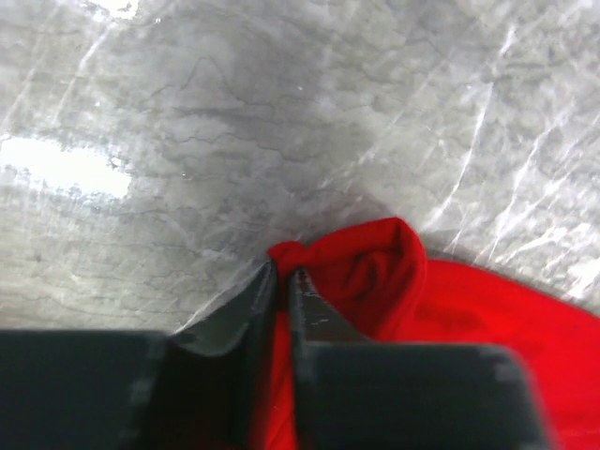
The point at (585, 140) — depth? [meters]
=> I'd say 0.164 meters.
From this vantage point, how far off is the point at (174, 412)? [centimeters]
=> 5.0 centimeters.
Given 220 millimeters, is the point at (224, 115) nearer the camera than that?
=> yes
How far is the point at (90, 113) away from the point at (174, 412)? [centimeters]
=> My estimate is 9.7 centimeters.
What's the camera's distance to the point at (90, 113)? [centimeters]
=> It's about 11.1 centimeters away.
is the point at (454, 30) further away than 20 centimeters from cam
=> no
